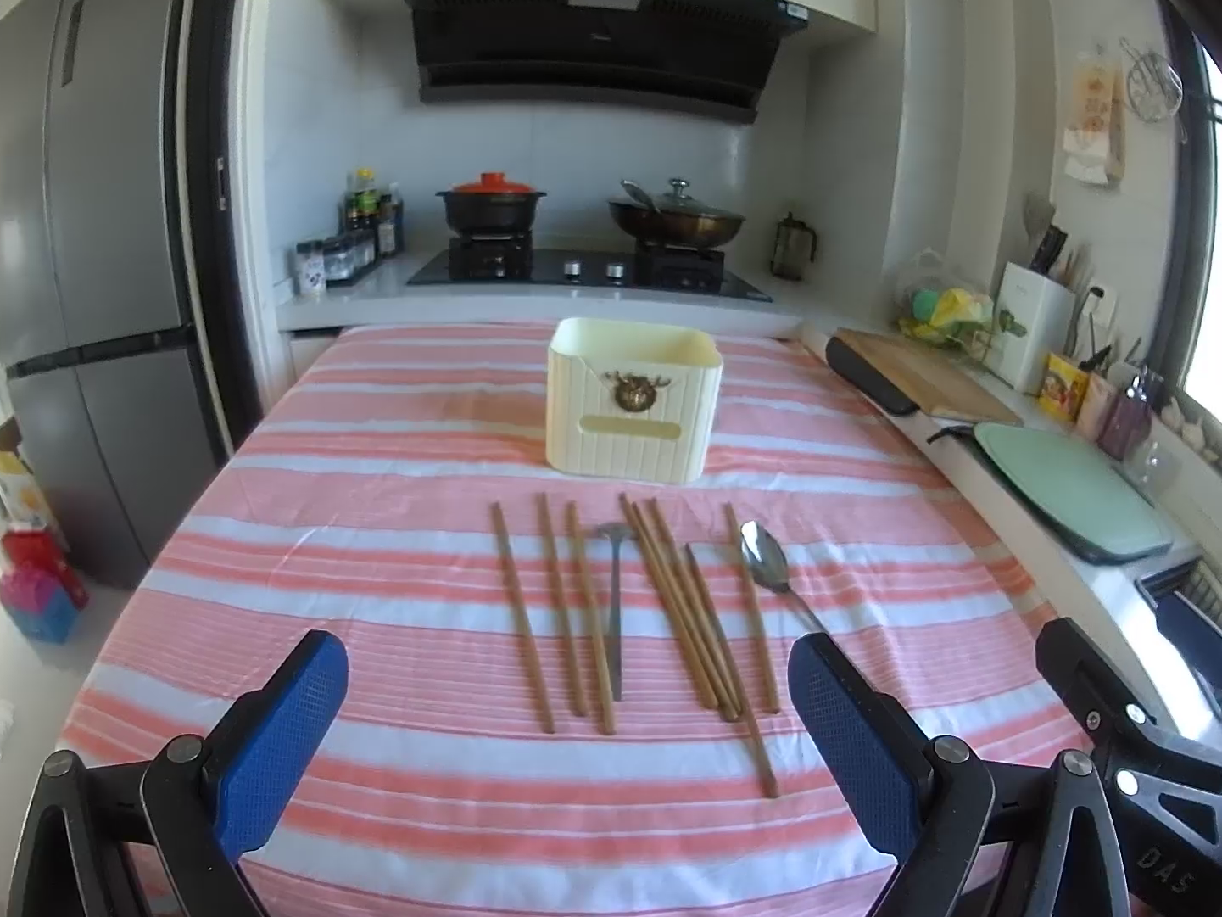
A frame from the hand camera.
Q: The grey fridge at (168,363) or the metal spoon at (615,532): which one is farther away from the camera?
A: The grey fridge.
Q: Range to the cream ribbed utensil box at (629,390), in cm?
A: About 46.4 cm.
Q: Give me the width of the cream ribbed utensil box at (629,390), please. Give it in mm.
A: About 158 mm.
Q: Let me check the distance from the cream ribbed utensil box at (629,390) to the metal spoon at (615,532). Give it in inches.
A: About 5.0 in.
